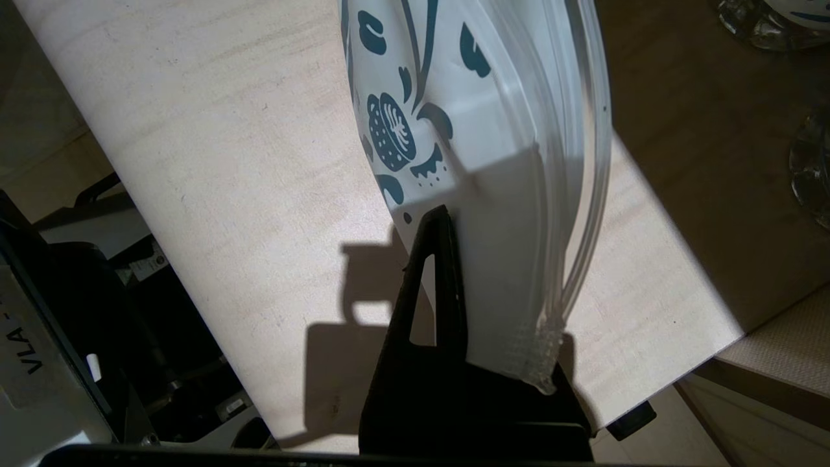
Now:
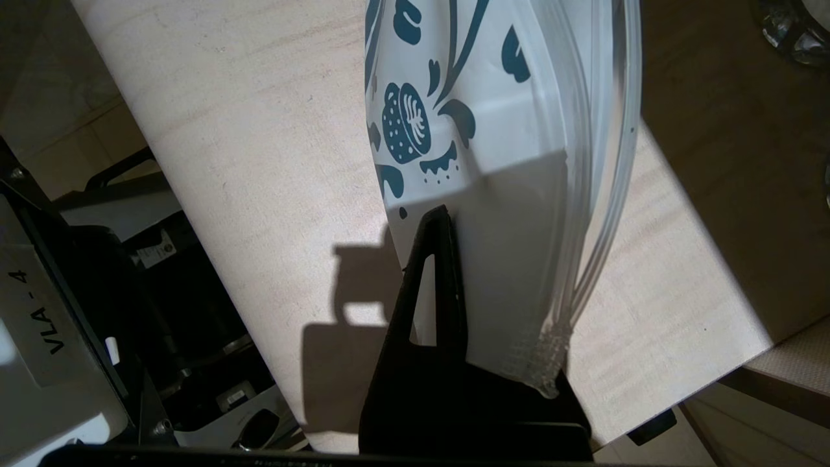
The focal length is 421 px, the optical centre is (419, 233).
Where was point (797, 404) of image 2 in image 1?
[765, 394]
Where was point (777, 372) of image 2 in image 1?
[749, 363]
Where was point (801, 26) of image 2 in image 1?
[756, 12]
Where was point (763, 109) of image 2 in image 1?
[724, 96]
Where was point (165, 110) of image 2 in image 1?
[121, 125]
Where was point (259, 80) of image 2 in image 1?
[213, 90]
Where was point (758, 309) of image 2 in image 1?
[727, 299]
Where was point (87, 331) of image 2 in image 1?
[68, 349]
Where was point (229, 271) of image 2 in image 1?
[193, 284]
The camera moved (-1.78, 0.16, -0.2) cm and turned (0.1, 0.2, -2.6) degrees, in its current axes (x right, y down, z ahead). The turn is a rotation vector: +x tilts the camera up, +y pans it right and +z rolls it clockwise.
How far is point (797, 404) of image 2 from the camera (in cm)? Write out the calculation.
In image 1: (765, 394)
Lens distortion: small
Corrected for the turn = (765, 394) rotated by (-0.1, -0.2, 2.6) degrees = (755, 410)
Parallax in x = 755 − 797 = -42 px
Pixels from centre = 755 − 419 = 336 px
Depth = (focal length × move right − pixels from centre × move ahead) / parallax = (421 × (-1.78) − 336 × (-0.2)) / (-42) = (-749.38 − (-67.2)) / (-42) = -682.18 / (-42) = 16.2 cm
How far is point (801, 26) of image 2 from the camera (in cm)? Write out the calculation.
In image 1: (756, 12)
Lens distortion: small
Corrected for the turn = (756, 12) rotated by (-0.1, -0.2, 2.6) degrees = (763, 29)
Parallax in x = 763 − 801 = -38 px
Pixels from centre = 763 − 419 = 344 px
Depth = (focal length × move right − pixels from centre × move ahead) / parallax = (421 × (-1.78) − 344 × (-0.2)) / (-38) = (-749.38 − (-68.8)) / (-38) = -680.58 / (-38) = 17.9 cm
